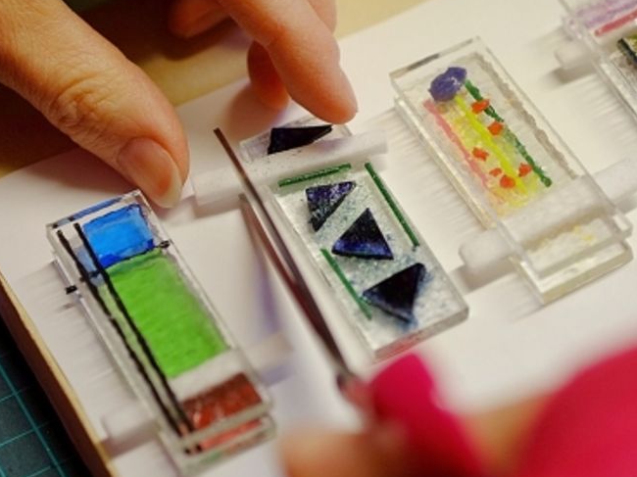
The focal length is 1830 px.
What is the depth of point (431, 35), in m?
0.41
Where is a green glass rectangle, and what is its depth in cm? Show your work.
Pixel: (166, 312)
Edges: (130, 260), (201, 363)
Size in pixels = √((201 − 130)² + (363 − 260)²) = 125 px
True size ≈ 2.5 cm
Depth = focal length × true size ÷ size in pixels = 1830 × 2.5 ÷ 125 = 36.6 cm
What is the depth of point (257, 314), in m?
0.37
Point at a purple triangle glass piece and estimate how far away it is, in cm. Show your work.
Pixel: (398, 293)
Edges: (378, 309), (425, 268)
Size in pixels = √((425 − 378)² + (309 − 268)²) = 62 px
True size ≈ 1.2 cm
Depth = focal length × true size ÷ size in pixels = 1830 × 1.2 ÷ 62 = 35.4 cm
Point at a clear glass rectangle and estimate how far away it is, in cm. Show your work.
Pixel: (163, 330)
Edges: (85, 210), (235, 451)
Size in pixels = √((235 − 85)² + (451 − 210)²) = 284 px
True size ≈ 5.7 cm
Depth = focal length × true size ÷ size in pixels = 1830 × 5.7 ÷ 284 = 36.7 cm
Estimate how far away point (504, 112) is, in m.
0.40
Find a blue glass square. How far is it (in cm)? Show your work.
Pixel: (119, 234)
Edges: (88, 244), (148, 225)
Size in pixels = √((148 − 88)² + (244 − 225)²) = 63 px
True size ≈ 1.3 cm
Depth = focal length × true size ÷ size in pixels = 1830 × 1.3 ÷ 63 = 37.8 cm
